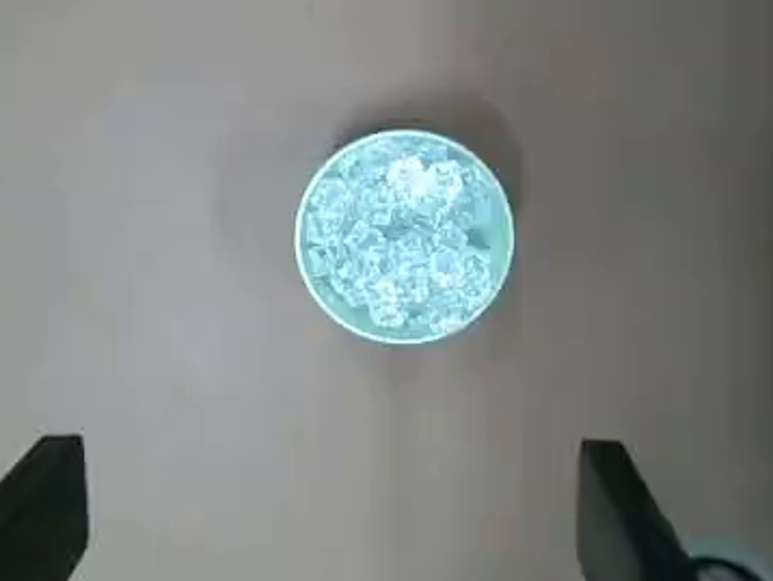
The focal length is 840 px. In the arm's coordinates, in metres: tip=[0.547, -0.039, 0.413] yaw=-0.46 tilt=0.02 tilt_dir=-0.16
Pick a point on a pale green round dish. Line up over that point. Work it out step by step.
Pale green round dish: pixel (404, 221)
Going straight down, the gripper lands at: (364, 190)
Error right in the picture: about 0.025 m
Error up in the picture: about -0.020 m
Picture right, in the arm's axes = (cos(yaw), sin(yaw)) = (cos(-0.46), sin(-0.46)) = (0.896, -0.444)
Picture up, in the arm's axes = (-sin(yaw), cos(yaw)) = (0.444, 0.896)
Move = error right * picture right + error up * picture up = 0.025 * (0.896, -0.444) + (-0.020) * (0.444, 0.896) = (0.014, -0.029) m
Target = tip + move = (0.547, -0.039) + (0.014, -0.029) = (0.561, -0.068) m
Length of the move = sqrt(0.014^2 + (-0.029)^2) = 0.032 m
Lined up before moving (within 0.02 m)? 0.032 >= 0.02, so no
